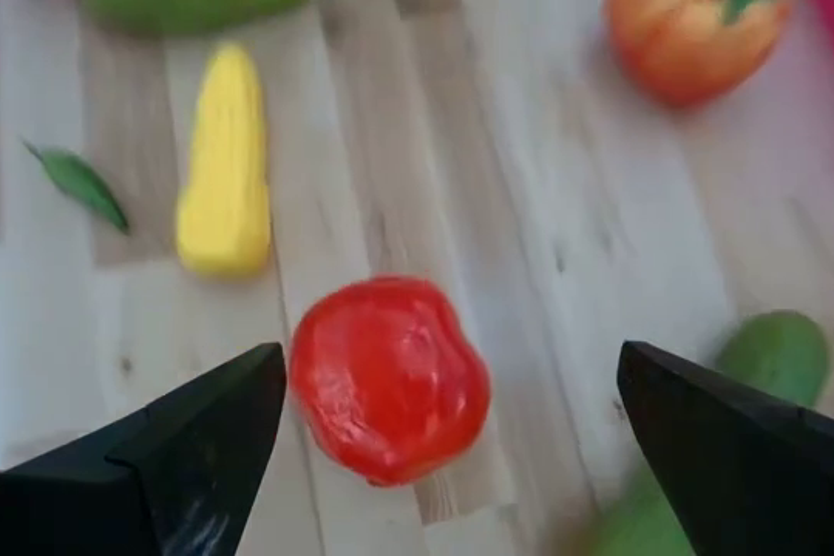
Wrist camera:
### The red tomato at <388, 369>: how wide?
I'd say 65 mm.

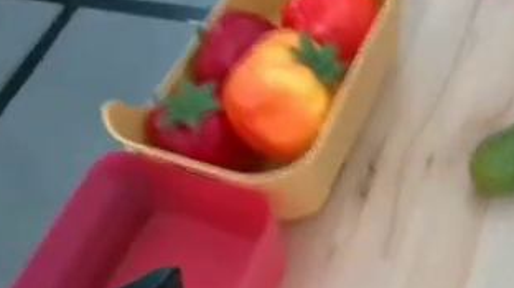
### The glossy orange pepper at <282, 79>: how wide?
I'd say 58 mm.

